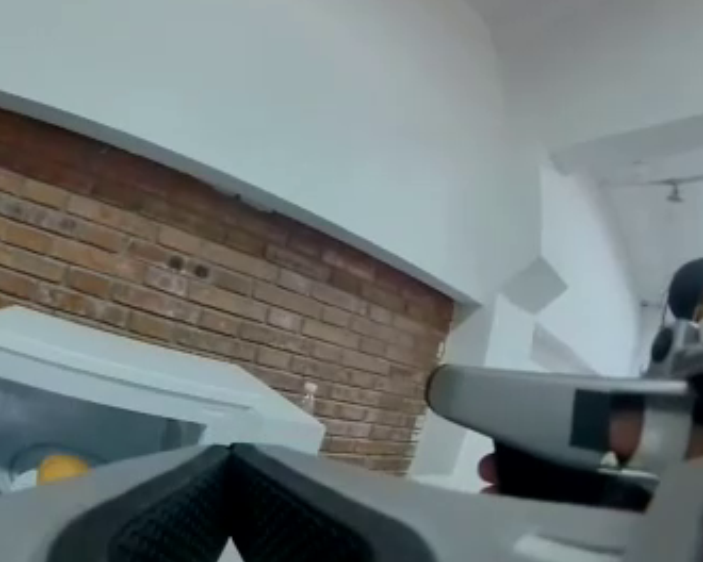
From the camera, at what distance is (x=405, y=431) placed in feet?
4.219

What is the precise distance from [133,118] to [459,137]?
1184 millimetres

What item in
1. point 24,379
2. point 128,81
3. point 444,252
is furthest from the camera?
point 444,252

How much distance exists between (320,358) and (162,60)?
0.943 meters

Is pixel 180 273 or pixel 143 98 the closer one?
pixel 143 98

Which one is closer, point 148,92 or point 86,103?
point 86,103

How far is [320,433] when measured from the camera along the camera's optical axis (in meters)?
0.381

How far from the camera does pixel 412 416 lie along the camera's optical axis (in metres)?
1.308

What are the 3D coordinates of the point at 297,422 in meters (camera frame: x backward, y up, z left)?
(-0.363, -0.169, 0.057)

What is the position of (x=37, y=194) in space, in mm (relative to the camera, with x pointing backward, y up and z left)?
(-495, 221, 703)

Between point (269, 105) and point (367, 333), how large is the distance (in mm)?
777

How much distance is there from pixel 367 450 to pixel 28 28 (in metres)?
1.643

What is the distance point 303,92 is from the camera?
83.5 centimetres

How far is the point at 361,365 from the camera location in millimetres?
1116

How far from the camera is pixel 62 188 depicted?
53.5 cm

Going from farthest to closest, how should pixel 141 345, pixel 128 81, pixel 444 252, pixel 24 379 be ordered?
pixel 444 252 > pixel 128 81 > pixel 141 345 > pixel 24 379

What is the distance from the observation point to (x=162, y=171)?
0.699 meters

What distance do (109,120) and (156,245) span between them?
32.2 cm

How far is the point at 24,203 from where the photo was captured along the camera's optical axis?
0.475m

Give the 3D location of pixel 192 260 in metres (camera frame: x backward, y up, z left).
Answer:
(-0.749, 0.056, 0.398)

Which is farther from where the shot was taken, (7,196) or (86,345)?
(7,196)

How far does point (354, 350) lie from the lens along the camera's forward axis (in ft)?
3.597

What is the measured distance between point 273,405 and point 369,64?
1.089 meters
